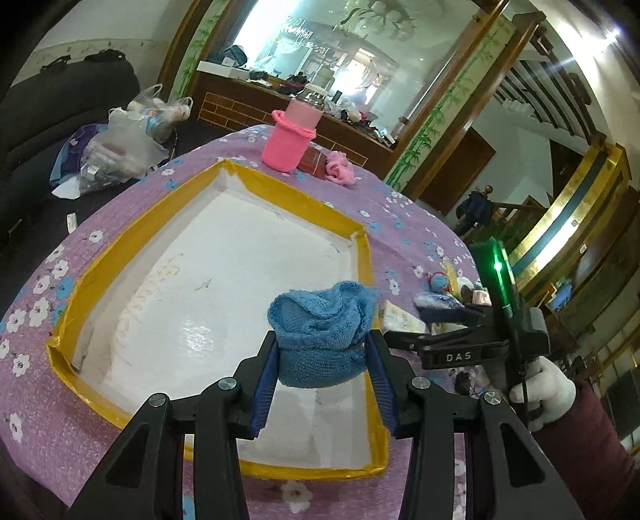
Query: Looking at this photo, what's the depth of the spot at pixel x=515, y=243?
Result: Roughly 293.6 cm
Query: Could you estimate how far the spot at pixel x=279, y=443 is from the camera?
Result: Roughly 14.3 cm
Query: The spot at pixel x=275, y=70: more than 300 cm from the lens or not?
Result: No
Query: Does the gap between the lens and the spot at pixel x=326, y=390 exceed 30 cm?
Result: No
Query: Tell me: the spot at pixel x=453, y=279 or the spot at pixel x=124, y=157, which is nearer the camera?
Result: The spot at pixel x=453, y=279
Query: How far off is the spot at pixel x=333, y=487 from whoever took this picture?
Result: Roughly 13.1 cm
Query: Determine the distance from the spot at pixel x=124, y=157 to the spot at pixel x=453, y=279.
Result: Roughly 105.4 cm
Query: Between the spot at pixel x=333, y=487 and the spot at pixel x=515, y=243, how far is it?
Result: Roughly 409.6 cm
